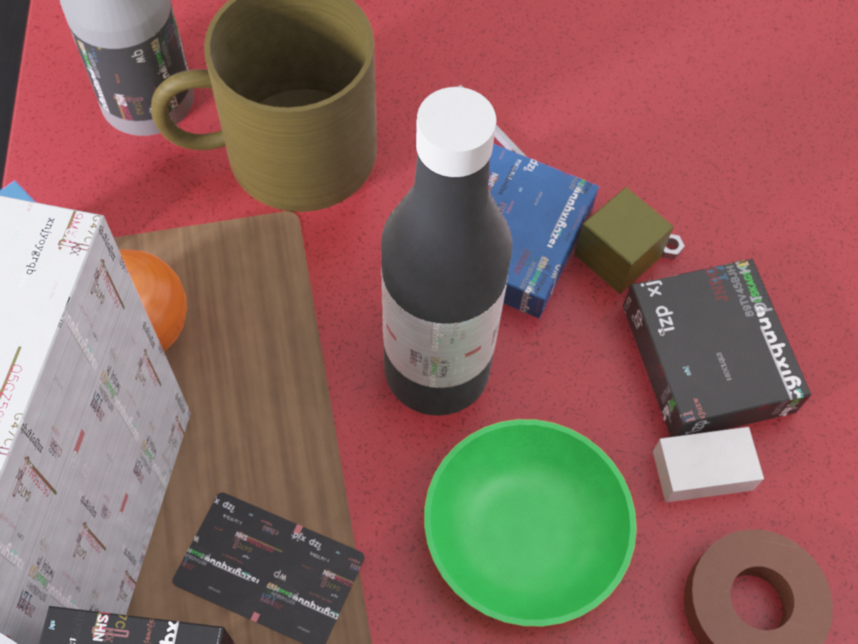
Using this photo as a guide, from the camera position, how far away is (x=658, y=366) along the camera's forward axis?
2.016 feet

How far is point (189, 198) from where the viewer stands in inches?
26.84

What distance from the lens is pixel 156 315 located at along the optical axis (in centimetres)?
59.3

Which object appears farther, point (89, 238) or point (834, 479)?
point (834, 479)

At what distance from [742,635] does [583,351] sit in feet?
0.577

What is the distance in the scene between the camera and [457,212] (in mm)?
461

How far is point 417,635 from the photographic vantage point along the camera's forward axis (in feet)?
1.871

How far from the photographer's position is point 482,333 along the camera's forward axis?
1.785 ft

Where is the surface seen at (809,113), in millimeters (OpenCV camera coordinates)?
(244, -134, 722)

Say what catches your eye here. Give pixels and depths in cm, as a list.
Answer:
- mug [287,74]: 70.0 cm
- box [714,349]: 61.4 cm

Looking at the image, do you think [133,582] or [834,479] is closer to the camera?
[133,582]

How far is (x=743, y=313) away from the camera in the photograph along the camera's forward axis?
0.625 metres

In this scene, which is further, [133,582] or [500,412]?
[500,412]

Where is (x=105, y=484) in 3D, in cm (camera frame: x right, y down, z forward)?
(-14.3, 7.2, 49.8)

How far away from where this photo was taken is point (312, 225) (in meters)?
0.676

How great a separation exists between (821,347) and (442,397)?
226 mm

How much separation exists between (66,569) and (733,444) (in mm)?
341

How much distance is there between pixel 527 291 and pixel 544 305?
0.76 inches
